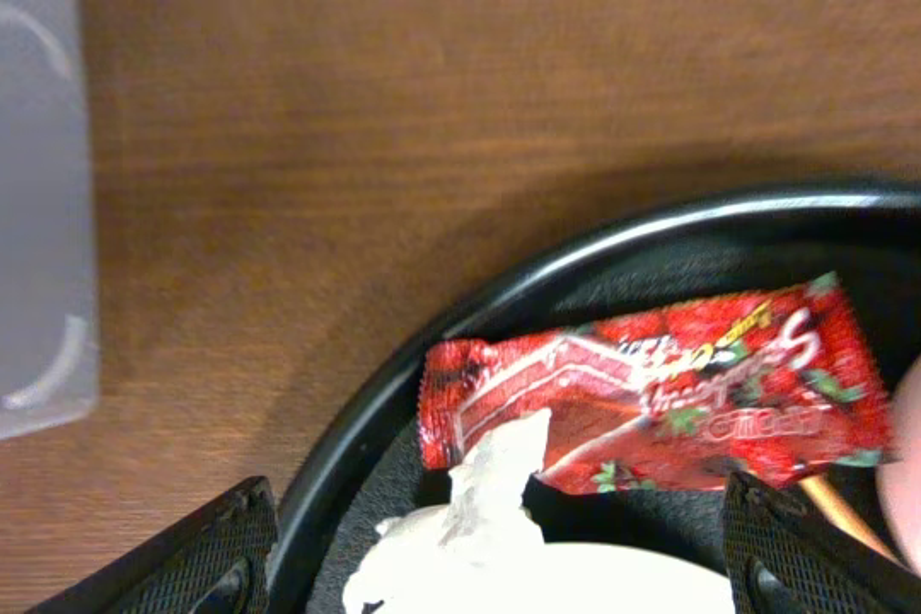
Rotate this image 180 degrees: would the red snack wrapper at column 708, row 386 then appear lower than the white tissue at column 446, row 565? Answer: yes
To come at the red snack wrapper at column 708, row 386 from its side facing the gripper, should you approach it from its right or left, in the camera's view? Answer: left
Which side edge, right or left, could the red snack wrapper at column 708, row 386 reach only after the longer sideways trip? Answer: left
